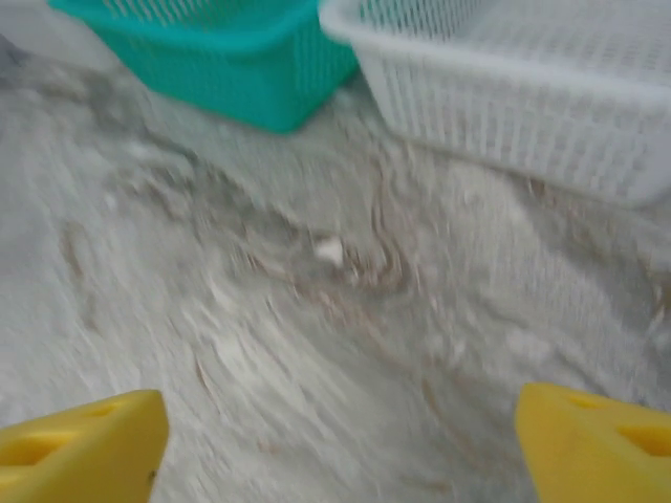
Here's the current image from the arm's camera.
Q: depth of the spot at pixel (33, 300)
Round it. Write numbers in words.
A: Twenty-nine centimetres
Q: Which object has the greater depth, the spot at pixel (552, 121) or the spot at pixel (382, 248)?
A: The spot at pixel (382, 248)
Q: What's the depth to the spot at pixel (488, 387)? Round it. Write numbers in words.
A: Twenty-one centimetres
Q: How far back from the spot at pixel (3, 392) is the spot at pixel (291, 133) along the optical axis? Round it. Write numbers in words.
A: Eleven centimetres
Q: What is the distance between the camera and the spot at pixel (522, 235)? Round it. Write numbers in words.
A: Twenty-seven centimetres
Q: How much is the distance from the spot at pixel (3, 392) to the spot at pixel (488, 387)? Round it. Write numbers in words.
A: Twenty-nine centimetres
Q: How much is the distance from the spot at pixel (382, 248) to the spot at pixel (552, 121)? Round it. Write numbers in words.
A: Twelve centimetres
